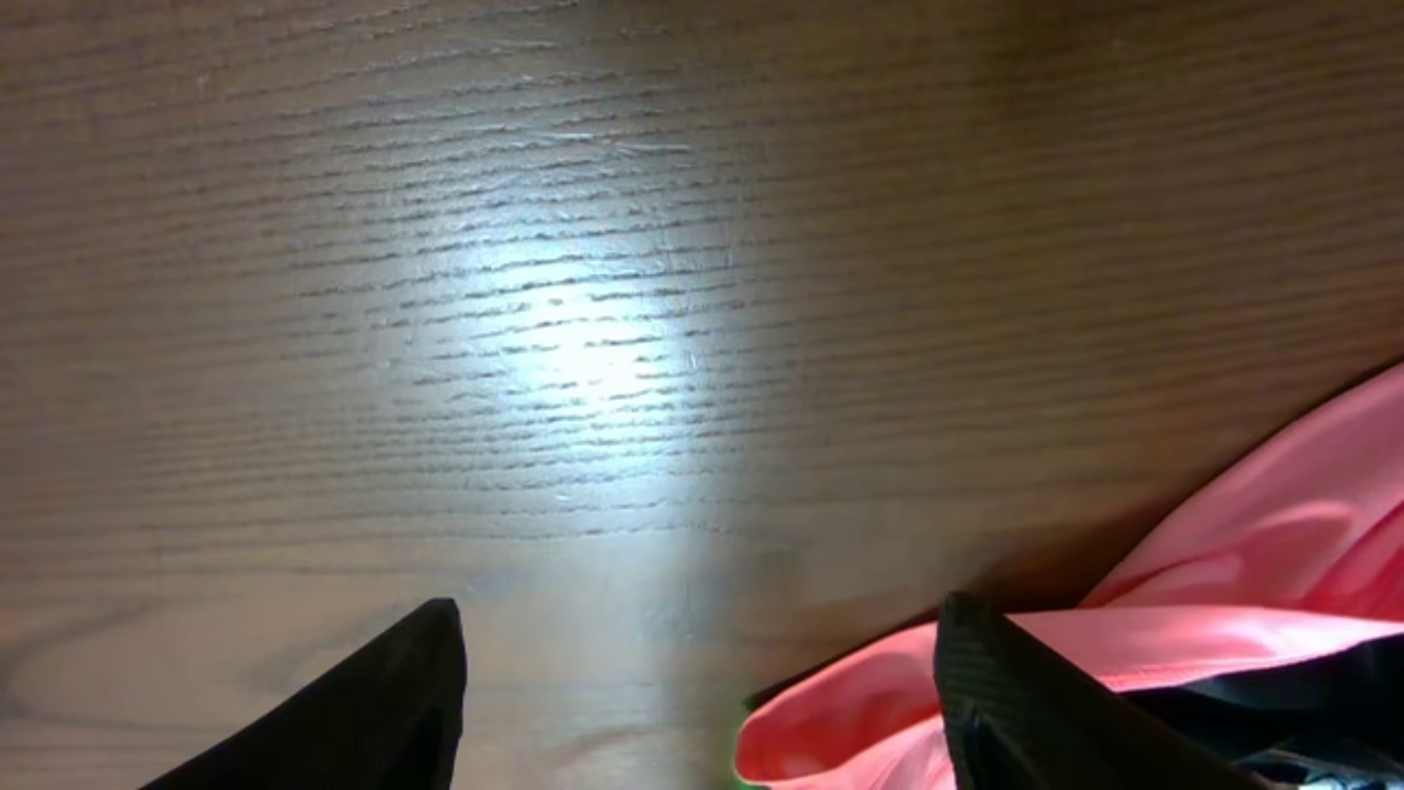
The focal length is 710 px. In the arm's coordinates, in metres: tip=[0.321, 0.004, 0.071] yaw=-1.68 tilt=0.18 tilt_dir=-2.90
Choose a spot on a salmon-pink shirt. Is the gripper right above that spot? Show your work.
Salmon-pink shirt: pixel (1251, 580)
Where the gripper would land: (674, 337)
Error right in the image ~ 0.149 m
Error up in the image ~ -0.062 m
Image right, in the arm's axes = (cos(yaw), sin(yaw)) = (cos(-1.68), sin(-1.68)) = (-0.109, -0.994)
Image up, in the arm's axes = (-sin(yaw), cos(yaw)) = (0.994, -0.109)
Move = error right * image right + error up * image up = 0.149 * (-0.109, -0.994) + (-0.062) * (0.994, -0.109) = (-0.078, -0.141) m
Goal = tip + move = (0.321, 0.004) + (-0.078, -0.141) = (0.243, -0.137) m
Distance to move = sqrt((-0.078)**2 + (-0.141)**2) = 0.161 m
Lined up (within 0.02 m)? 0.161 >= 0.02, so no
